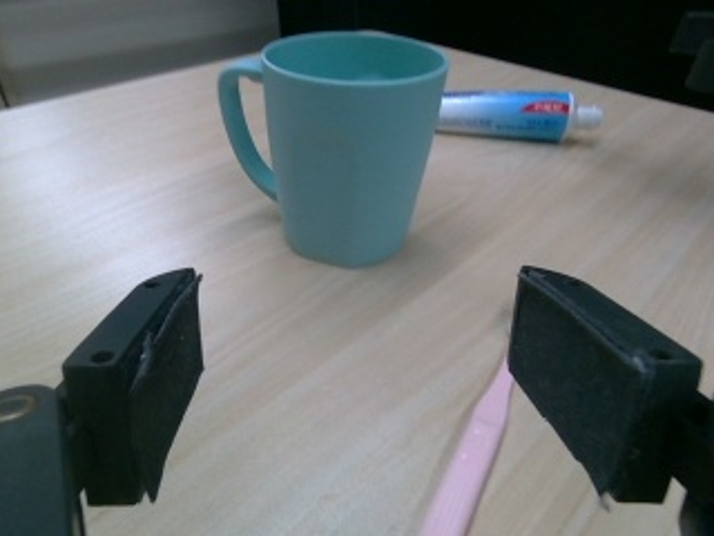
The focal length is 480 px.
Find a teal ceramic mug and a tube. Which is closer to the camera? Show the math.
Teal ceramic mug: pixel (353, 83), depth ≈ 19.2 cm
Tube: pixel (503, 115), depth ≈ 38.0 cm
Depths: 19.2 < 38.0
Answer: teal ceramic mug
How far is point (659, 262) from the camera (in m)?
0.268
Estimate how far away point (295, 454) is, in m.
0.176
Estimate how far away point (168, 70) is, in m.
1.546
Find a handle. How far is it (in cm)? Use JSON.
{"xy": [246, 68], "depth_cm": 24.4}
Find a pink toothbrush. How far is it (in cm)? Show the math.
Position in the image: (471, 461)
Opposite edges: (458, 445), (493, 459)
Size in pixels = √((493 − 458)² + (459 − 445)²) = 38 px
True size ≈ 1.3 cm
Distance from the camera = focal length × true size / size in pixels = 480 × 1.3 / 38 = 16.4 cm
